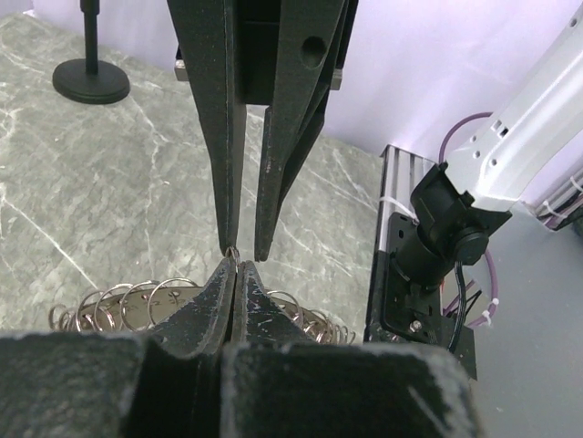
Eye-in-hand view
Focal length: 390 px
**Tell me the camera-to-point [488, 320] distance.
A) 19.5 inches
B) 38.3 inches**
A)

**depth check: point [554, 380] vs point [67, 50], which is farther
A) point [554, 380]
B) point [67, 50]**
B)

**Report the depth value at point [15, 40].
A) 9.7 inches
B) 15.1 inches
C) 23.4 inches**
C)

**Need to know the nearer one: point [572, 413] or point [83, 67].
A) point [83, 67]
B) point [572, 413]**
B)

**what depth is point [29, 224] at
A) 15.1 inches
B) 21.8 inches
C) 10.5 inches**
A)

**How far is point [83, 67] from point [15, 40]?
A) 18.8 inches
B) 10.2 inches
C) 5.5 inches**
C)

